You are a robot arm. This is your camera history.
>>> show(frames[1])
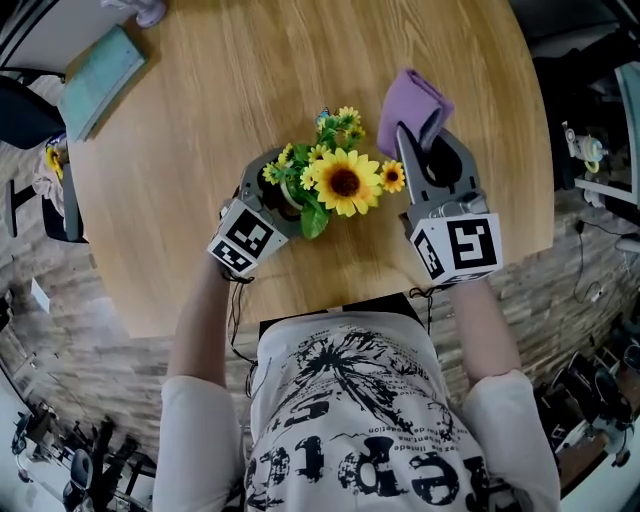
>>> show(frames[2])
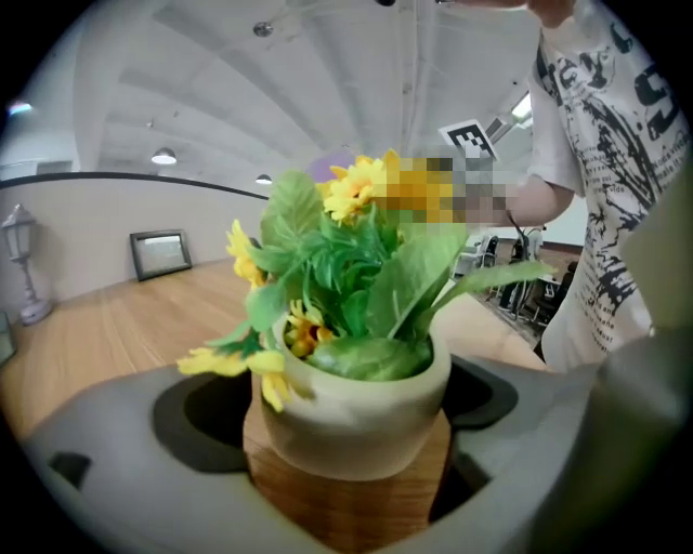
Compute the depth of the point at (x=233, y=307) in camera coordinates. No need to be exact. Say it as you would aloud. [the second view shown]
twenty-one centimetres
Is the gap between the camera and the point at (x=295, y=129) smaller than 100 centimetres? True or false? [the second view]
false
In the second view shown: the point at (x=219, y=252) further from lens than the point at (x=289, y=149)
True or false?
false
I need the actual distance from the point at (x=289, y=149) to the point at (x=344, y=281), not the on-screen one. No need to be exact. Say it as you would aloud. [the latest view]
five hundred eighty-nine centimetres
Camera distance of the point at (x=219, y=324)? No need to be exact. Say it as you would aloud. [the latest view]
seventeen centimetres
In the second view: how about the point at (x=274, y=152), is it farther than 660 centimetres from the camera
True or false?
false
